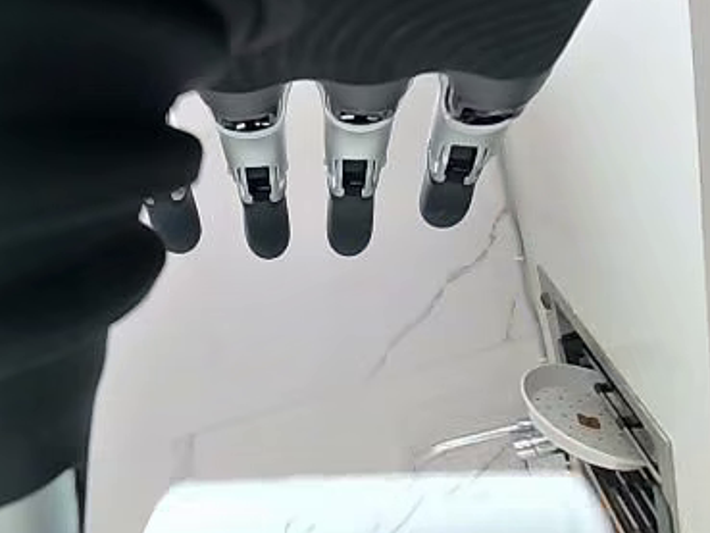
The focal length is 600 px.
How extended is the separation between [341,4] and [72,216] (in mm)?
44

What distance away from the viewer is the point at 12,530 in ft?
0.193

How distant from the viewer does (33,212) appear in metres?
0.054

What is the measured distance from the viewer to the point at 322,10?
80 mm

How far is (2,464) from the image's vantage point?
0.055 meters

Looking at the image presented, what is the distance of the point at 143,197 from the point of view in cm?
6.6

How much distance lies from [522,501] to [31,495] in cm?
7.3

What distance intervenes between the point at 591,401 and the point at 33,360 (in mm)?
708

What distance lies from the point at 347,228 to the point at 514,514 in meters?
0.119

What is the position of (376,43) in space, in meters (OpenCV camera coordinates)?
(0.003, -0.031, 0.090)

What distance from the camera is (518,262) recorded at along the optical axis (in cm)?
91.4

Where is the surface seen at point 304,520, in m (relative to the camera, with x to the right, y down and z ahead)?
(-0.008, 0.041, 0.095)

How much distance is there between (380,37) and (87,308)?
0.056 meters

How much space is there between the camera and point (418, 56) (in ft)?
0.316

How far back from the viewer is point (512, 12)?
0.090 meters

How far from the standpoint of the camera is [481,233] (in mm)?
900

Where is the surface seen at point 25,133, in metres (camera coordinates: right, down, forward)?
(-0.028, -0.011, 0.051)
